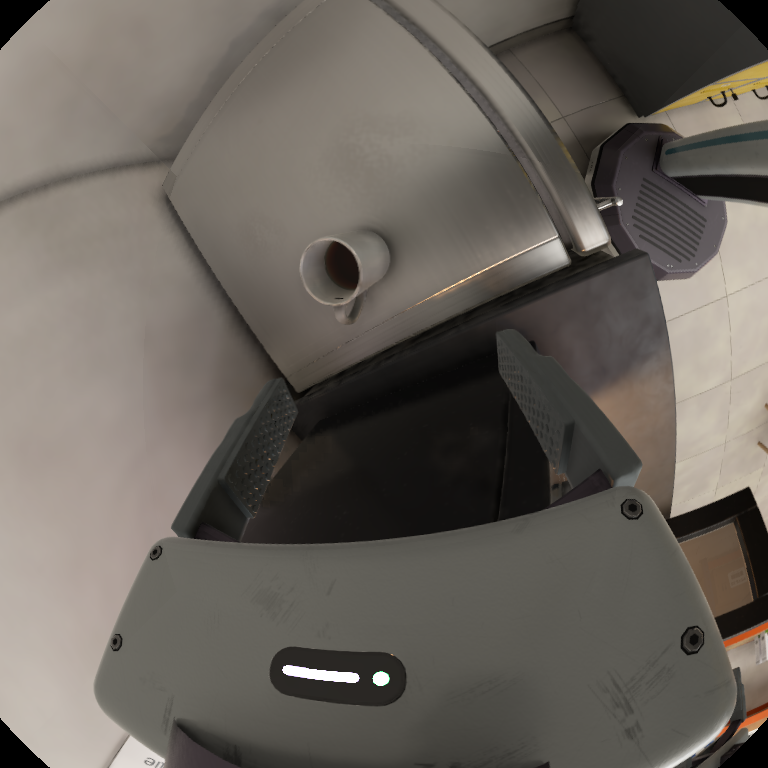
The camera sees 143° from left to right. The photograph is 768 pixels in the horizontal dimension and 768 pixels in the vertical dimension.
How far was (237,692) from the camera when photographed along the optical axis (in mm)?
24

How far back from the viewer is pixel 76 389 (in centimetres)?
27.5

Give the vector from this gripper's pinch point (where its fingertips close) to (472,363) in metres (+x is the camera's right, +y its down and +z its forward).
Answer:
(0.099, -0.019, 0.196)

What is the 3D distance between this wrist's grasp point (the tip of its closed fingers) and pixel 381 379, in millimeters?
281

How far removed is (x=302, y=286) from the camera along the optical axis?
449 mm

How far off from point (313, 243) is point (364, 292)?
10.9cm

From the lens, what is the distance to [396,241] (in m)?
0.36

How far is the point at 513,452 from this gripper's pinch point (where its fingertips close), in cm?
10.6

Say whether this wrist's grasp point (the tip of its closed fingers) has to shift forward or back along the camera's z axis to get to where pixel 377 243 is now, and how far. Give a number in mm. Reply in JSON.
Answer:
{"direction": "forward", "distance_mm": 199}

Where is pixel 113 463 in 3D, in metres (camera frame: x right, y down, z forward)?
(-0.372, 0.109, 0.296)

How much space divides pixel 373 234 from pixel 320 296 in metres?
0.11

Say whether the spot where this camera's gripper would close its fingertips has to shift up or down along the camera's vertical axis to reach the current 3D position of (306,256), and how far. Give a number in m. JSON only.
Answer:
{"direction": "up", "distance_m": 0.140}

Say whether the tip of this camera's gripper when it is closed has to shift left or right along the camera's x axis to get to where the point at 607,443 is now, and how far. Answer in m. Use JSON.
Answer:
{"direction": "right", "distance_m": 0.053}

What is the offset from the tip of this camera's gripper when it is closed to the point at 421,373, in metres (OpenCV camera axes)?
(0.046, -0.009, 0.252)

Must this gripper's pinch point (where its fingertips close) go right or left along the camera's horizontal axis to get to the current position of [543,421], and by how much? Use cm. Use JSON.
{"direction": "right", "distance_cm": 4.9}

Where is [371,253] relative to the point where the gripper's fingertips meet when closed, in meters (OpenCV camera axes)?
(-0.017, -0.142, 0.177)

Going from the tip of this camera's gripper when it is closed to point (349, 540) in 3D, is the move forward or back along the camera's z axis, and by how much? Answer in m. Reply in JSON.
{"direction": "forward", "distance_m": 0.057}

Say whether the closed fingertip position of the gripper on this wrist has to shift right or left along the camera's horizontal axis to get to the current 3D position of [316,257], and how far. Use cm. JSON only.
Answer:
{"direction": "left", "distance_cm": 8.4}

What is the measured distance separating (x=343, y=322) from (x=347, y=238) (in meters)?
0.10

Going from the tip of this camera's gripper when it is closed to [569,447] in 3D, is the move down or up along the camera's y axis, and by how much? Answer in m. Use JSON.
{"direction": "down", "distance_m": 0.023}
